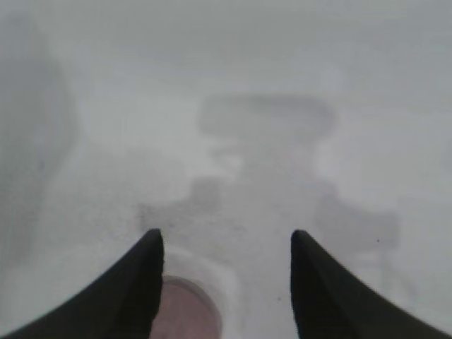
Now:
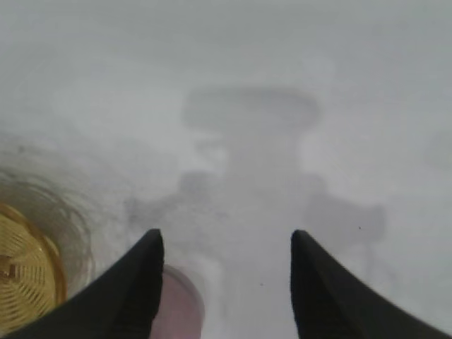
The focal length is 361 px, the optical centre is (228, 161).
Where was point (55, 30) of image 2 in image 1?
[75, 50]
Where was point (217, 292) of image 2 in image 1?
[233, 305]
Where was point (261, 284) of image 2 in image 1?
[278, 298]
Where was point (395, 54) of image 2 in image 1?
[410, 65]
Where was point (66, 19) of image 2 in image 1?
[85, 39]
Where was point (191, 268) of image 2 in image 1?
[208, 281]
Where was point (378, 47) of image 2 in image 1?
[393, 59]
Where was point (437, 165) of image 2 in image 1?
out of view
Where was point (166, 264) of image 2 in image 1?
[183, 277]
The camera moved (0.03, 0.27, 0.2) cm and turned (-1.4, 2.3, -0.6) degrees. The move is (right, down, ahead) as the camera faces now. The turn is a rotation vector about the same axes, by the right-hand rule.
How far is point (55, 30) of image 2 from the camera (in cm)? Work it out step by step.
Match in image 1: (75, 50)
Lens distortion: small
Corrected for the turn = (75, 50) rotated by (1.4, -2.3, 0.6) degrees = (58, 36)
Parallax in y = 36 − 30 = 6 px, too small to triangulate
Depth ≈ 23.9 cm
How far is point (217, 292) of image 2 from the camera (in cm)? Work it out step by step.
Match in image 1: (233, 305)
Lens distortion: small
Corrected for the turn = (233, 305) rotated by (1.4, -2.3, 0.6) degrees = (217, 295)
Parallax in y = 295 − 292 = 3 px, too small to triangulate
Depth ≈ 23.2 cm
